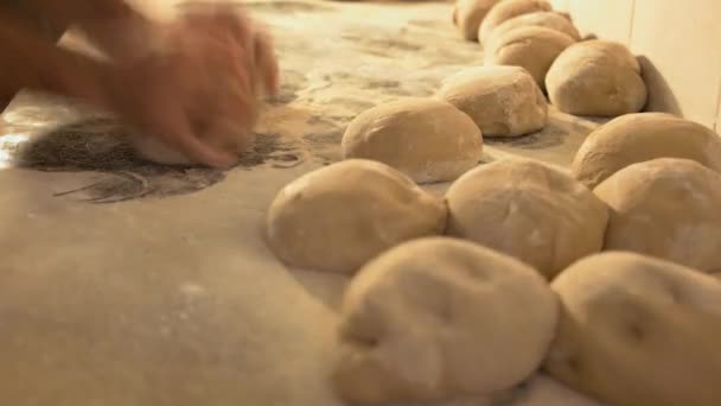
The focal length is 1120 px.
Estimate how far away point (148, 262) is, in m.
0.747
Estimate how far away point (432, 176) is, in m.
0.865
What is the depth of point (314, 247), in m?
0.739
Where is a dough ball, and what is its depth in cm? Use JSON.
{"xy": [349, 216], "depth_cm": 73.3}
